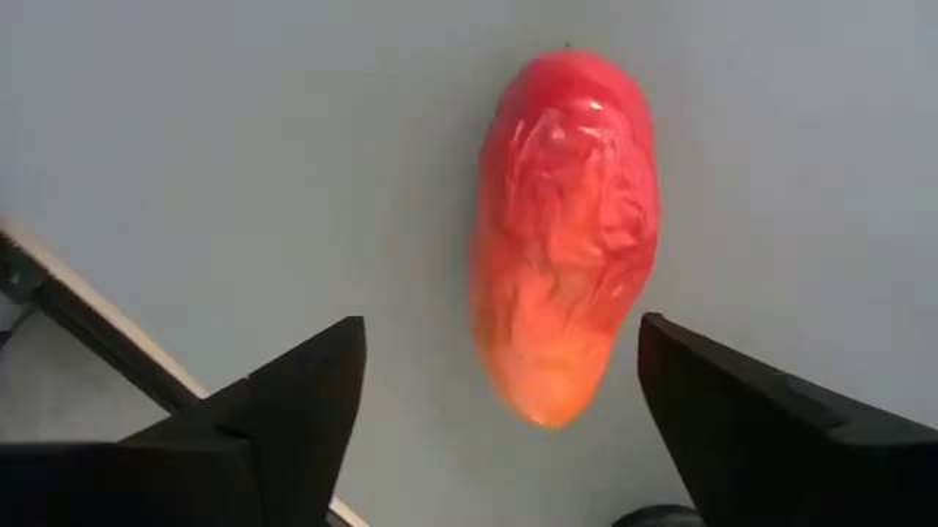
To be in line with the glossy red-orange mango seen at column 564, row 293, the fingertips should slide 0.019 m to the right.
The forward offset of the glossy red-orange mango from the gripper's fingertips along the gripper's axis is 0.035 m.
